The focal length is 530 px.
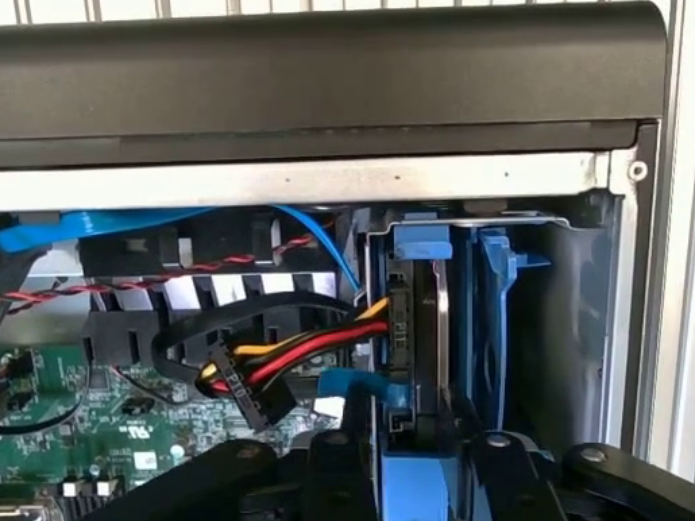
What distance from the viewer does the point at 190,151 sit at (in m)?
0.14

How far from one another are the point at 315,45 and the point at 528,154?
61 mm

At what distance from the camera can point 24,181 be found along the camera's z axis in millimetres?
144

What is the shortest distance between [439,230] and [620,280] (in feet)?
0.17

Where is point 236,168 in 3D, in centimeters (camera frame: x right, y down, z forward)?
(-2.9, -2.4, 13.9)

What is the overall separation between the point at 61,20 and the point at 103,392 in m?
0.22

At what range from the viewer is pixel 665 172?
11.93 inches

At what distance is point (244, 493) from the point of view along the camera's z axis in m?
0.09

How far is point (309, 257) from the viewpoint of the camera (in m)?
0.21

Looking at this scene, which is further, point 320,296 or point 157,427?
point 157,427

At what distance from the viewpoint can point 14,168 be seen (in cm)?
14.3

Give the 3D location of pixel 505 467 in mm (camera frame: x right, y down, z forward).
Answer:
(29, 38, 95)

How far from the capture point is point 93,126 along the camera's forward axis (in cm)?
13.7

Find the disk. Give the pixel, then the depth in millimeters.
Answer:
(421, 331), 166 millimeters

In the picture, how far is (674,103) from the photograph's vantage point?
29.4 cm

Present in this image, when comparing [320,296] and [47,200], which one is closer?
[47,200]

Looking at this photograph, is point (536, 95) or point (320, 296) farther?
point (320, 296)
